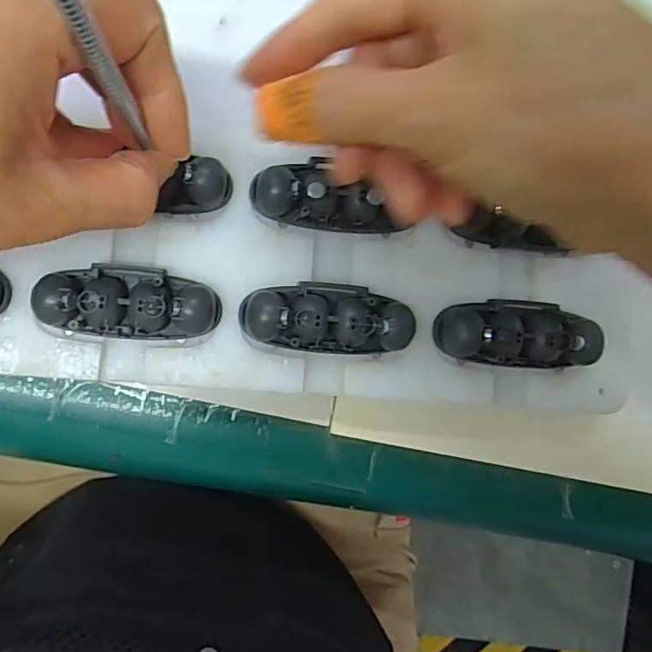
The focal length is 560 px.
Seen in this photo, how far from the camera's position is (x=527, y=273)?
9.02 inches

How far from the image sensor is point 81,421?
217 millimetres

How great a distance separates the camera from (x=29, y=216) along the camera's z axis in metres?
0.132

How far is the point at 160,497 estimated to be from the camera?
316 millimetres

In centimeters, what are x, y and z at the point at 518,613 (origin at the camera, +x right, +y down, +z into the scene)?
(36.8, 55.1, 118.3)

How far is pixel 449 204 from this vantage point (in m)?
0.157

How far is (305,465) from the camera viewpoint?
23.4 centimetres

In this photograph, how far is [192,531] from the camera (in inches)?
11.98

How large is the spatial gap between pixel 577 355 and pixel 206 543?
20.5cm

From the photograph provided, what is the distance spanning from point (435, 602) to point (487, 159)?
1.200 m

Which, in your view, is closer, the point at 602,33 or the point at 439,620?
the point at 602,33

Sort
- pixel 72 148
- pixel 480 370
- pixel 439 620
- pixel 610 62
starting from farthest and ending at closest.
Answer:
pixel 439 620
pixel 480 370
pixel 72 148
pixel 610 62

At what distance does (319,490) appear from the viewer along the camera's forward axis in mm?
240

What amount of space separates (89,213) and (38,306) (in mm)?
57

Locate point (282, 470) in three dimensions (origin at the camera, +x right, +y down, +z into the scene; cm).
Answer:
(-1.8, 5.7, 23.5)

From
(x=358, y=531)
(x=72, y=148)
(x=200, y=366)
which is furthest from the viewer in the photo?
(x=358, y=531)

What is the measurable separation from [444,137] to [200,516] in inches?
9.90

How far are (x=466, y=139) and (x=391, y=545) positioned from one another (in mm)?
351

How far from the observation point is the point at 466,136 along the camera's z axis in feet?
0.414

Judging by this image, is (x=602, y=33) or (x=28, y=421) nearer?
(x=602, y=33)

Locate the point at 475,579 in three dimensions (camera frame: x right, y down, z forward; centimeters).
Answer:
(28.5, 48.5, 116.8)

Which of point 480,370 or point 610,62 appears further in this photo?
point 480,370

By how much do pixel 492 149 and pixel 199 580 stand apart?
0.252 metres
